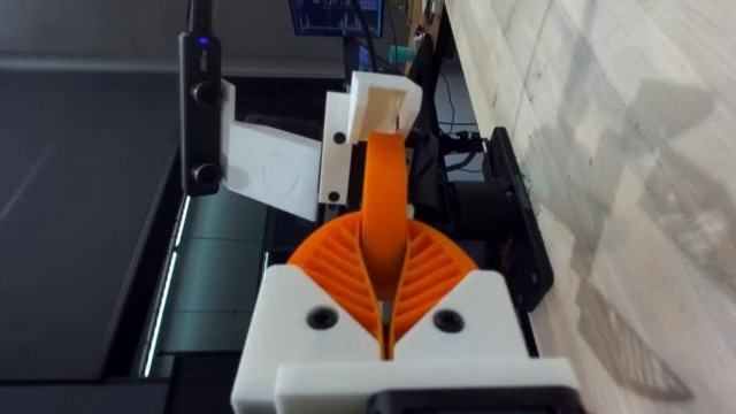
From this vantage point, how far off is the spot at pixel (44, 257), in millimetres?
2971
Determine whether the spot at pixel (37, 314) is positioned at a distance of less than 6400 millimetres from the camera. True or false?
true
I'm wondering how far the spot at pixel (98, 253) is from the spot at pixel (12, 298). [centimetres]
55
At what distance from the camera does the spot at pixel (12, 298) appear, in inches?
110
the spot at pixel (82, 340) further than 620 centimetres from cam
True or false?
false
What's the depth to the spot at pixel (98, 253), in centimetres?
302
